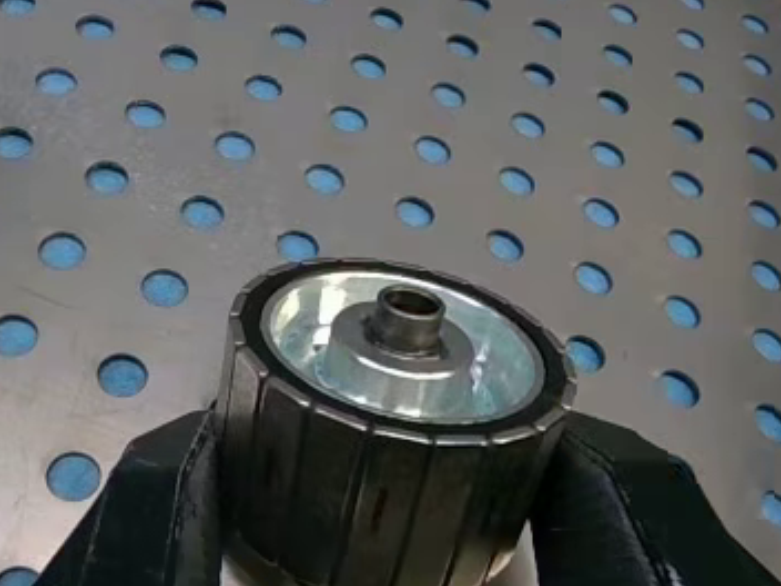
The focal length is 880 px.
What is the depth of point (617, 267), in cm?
14.6
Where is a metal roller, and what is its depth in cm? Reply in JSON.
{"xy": [393, 422], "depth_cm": 8.4}
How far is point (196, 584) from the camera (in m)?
0.078
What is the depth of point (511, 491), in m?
0.089
